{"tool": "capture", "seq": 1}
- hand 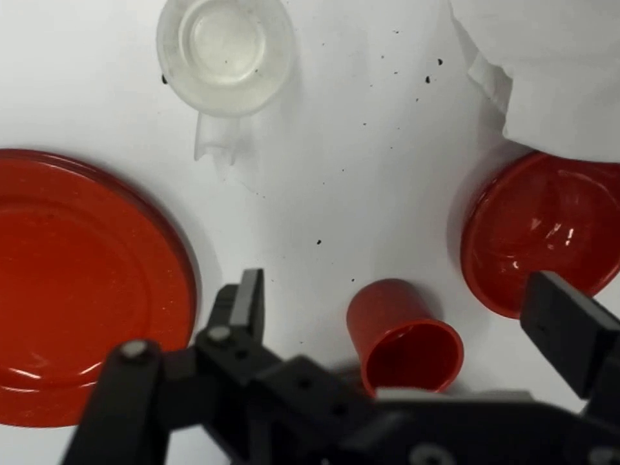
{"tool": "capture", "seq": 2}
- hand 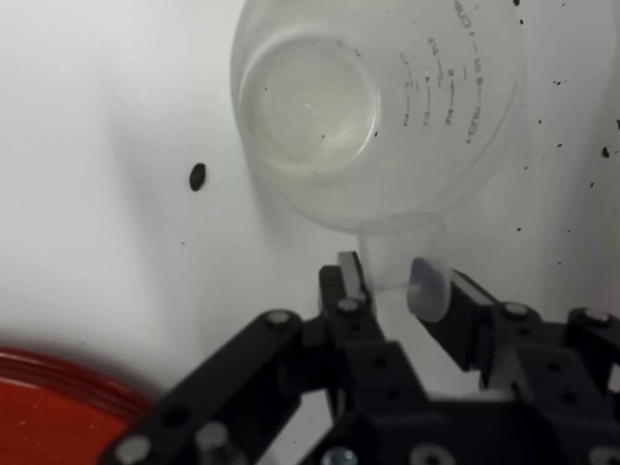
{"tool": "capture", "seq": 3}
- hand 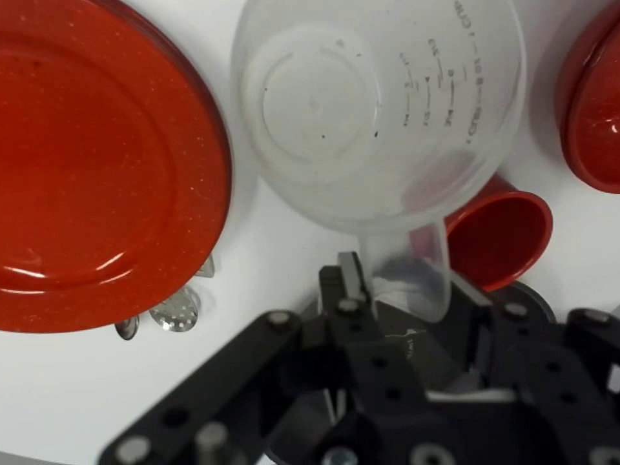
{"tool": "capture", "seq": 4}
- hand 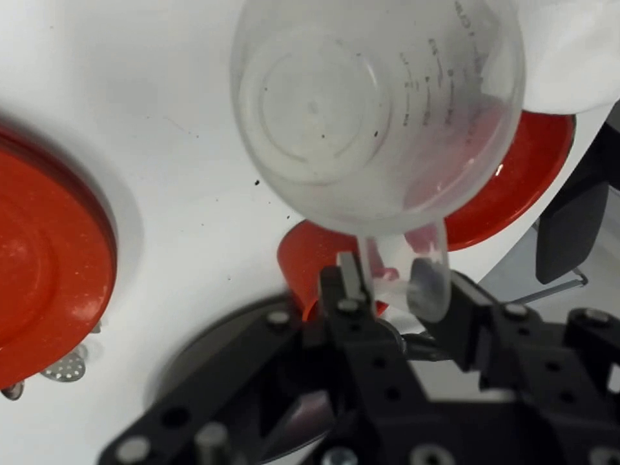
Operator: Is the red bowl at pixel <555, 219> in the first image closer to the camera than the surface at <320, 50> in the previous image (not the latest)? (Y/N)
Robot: N
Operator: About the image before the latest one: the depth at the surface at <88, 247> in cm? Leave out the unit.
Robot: 35.8
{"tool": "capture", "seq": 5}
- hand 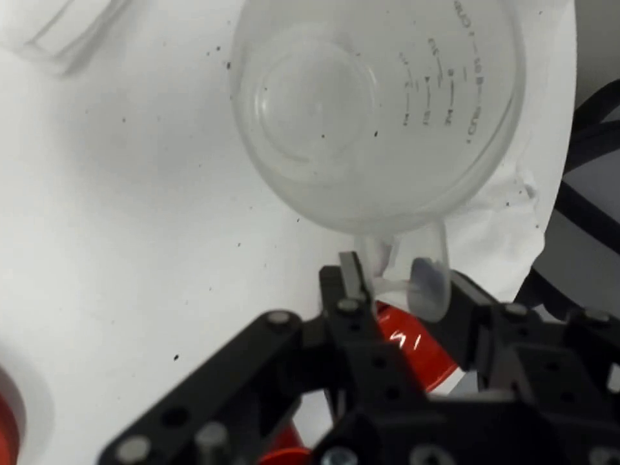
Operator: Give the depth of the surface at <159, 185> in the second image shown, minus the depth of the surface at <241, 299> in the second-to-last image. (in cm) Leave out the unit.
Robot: -27.4
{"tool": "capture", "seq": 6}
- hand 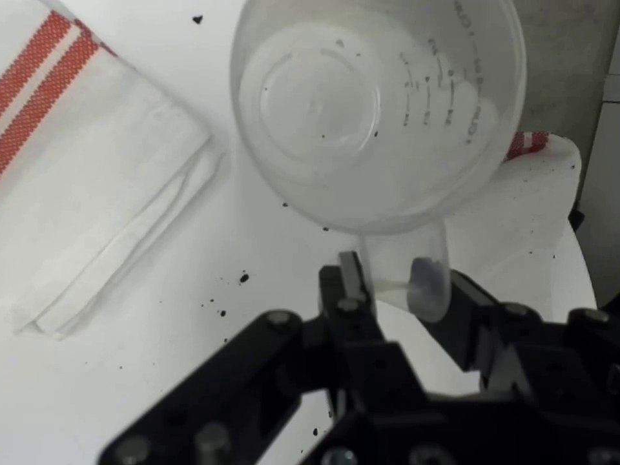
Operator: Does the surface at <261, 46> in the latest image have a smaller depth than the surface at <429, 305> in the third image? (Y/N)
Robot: N
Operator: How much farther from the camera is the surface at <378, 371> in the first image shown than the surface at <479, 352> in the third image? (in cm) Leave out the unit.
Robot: 32.8
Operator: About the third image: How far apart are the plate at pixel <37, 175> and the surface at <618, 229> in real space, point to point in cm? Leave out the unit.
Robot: 52.1
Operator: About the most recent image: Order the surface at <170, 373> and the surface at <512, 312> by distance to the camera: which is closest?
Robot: surface at <512, 312>
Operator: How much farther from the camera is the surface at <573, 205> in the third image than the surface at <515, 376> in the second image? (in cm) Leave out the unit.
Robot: 35.4
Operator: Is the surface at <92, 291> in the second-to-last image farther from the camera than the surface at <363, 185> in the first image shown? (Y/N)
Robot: N
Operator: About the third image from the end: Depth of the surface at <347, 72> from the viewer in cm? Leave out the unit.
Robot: 20.8
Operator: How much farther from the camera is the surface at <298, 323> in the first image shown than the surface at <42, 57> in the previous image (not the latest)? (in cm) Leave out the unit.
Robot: 25.4
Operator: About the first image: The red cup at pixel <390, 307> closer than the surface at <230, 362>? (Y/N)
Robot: N
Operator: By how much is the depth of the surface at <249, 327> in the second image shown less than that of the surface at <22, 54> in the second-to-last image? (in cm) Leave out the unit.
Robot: 9.9
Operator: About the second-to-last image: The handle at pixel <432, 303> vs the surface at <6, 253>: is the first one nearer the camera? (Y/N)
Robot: Y
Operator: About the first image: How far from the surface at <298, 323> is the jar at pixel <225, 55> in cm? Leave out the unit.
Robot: 26.0
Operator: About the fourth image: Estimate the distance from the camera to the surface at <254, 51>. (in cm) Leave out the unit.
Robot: 19.9
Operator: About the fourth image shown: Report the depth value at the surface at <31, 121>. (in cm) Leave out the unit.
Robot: 28.2
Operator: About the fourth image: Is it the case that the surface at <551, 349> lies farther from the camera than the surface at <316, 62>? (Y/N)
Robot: N
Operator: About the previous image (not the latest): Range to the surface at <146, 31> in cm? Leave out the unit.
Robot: 24.4
